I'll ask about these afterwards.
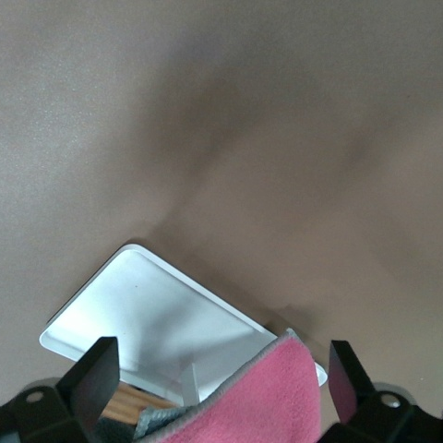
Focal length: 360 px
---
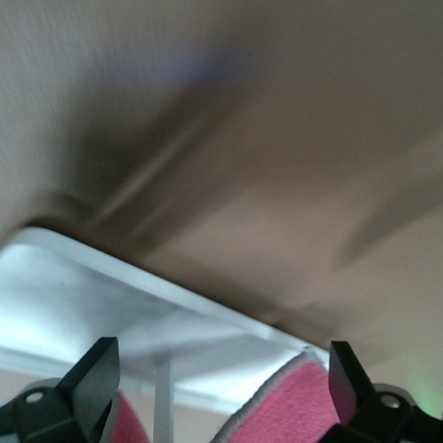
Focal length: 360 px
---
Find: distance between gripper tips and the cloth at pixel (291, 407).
4.0 cm.
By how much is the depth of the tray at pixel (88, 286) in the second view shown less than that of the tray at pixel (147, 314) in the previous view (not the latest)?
11.1 cm.
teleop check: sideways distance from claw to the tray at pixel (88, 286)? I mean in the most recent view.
6.1 cm left.
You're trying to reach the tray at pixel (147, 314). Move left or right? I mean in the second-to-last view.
Left.
